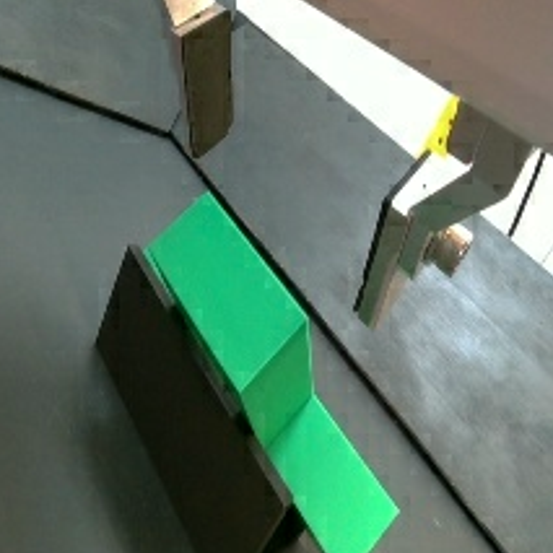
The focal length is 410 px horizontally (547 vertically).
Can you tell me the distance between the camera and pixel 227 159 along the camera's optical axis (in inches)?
19.74

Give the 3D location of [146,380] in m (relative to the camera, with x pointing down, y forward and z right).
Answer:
(0.037, 0.188, -0.061)

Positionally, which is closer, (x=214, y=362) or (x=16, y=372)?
(x=214, y=362)

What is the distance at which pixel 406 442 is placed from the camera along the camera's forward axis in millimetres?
344

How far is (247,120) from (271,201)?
0.352 ft

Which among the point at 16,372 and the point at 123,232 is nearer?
the point at 16,372

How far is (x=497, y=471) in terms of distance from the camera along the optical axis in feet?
1.08

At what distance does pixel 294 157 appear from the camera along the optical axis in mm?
493

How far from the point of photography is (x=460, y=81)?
6.6cm

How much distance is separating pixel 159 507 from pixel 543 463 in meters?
0.31

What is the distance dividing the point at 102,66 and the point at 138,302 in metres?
0.34

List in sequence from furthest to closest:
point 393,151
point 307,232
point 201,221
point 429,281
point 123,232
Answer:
point 393,151 > point 307,232 > point 429,281 > point 123,232 > point 201,221

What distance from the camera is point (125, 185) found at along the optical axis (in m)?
0.36

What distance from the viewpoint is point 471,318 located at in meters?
0.39

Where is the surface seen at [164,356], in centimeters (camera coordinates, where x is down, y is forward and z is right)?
(2.7, 18.0, -5.0)

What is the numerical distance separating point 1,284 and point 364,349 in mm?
292

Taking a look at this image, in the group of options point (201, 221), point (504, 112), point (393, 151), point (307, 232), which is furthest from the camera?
point (393, 151)

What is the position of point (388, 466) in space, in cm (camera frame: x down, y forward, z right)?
(10.6, 30.3, 8.3)

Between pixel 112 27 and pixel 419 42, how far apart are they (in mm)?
476

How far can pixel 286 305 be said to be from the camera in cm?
14.0

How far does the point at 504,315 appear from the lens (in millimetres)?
388

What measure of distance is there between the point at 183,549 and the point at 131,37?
44.8cm

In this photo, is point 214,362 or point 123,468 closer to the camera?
point 214,362
